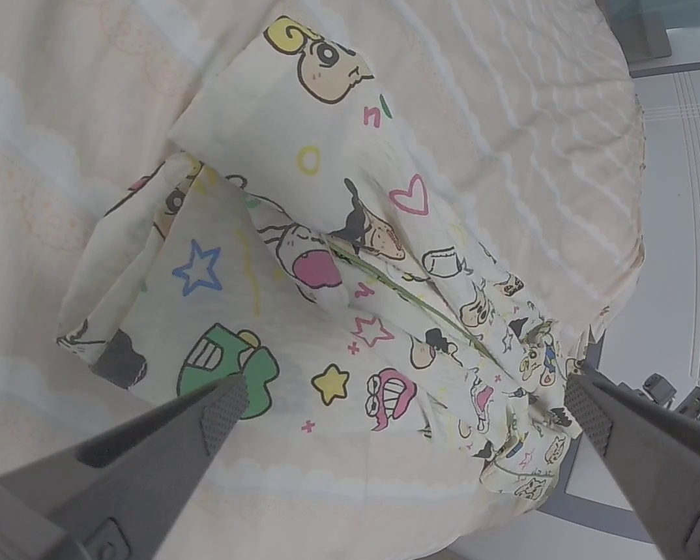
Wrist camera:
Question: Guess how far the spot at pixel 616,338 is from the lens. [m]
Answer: That's 0.659 m.

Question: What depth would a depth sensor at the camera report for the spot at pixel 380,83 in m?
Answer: Close to 0.194 m.

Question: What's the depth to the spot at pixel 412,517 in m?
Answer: 0.273 m or so.

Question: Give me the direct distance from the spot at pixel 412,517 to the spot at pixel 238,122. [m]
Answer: Somewhere around 0.326 m.

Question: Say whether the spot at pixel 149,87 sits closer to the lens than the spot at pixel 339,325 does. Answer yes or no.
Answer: yes

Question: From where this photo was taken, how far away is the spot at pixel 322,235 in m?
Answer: Somewhere near 0.160 m.

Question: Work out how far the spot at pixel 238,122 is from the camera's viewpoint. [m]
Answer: 0.107 m.

